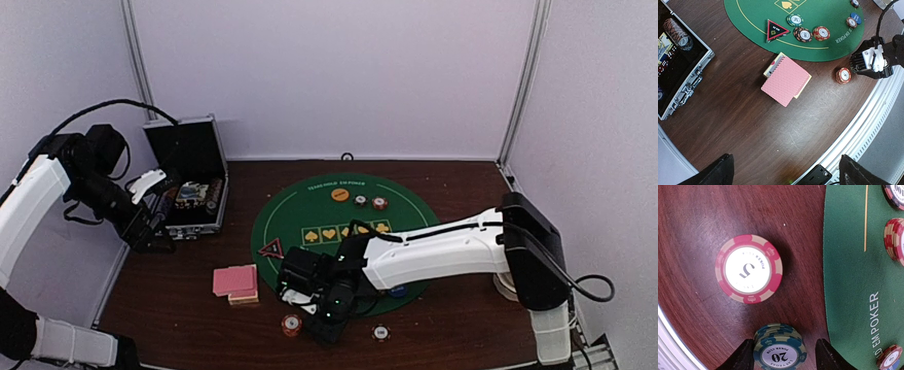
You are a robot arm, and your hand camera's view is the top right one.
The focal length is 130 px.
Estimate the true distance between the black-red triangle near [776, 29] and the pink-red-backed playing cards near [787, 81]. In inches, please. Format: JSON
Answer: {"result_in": 5.3}
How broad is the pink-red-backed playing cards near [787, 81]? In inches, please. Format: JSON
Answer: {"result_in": 2.9}
